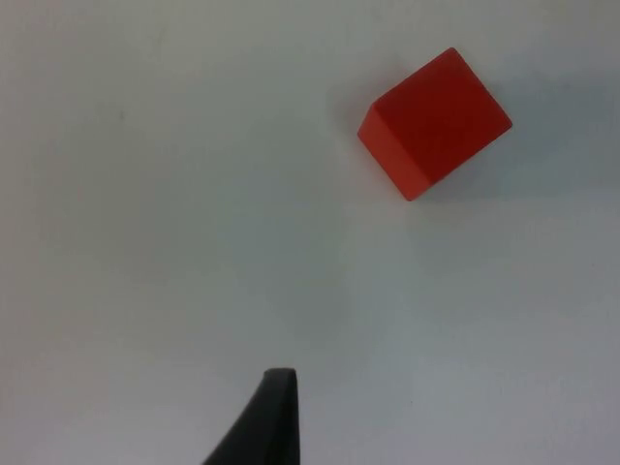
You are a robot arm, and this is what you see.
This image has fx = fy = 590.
Could you estimate how far the surface at (125, 356) is from the camera? Reply in plain English.
Answer:
The camera is 0.304m from the surface at (125, 356).
What is the depth value of the surface at (542, 15)? Reply in plain English.
Answer:
Depth: 0.345m.
Is distance camera to the red cube smaller than 0.2m?
Answer:
Nope.
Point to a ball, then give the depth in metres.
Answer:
No ball in view, so I can't say.
